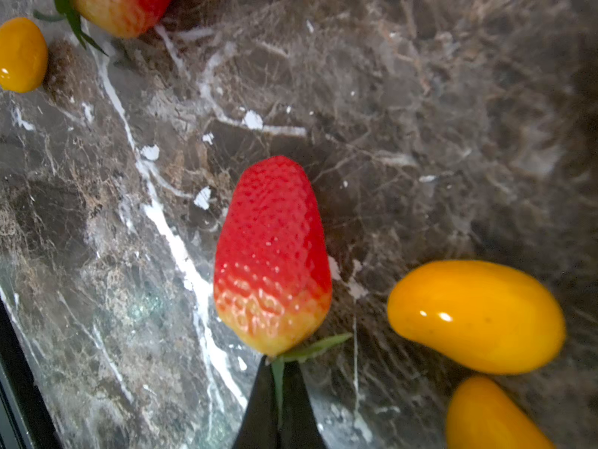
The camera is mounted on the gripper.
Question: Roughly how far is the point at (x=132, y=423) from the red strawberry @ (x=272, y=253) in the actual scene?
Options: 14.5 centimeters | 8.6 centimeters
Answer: 14.5 centimeters

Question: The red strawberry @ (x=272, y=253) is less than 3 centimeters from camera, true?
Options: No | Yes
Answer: No

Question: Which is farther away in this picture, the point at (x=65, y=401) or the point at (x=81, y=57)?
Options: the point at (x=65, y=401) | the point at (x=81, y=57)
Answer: the point at (x=65, y=401)

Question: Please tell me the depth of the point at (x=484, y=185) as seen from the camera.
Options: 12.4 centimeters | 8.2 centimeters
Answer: 8.2 centimeters

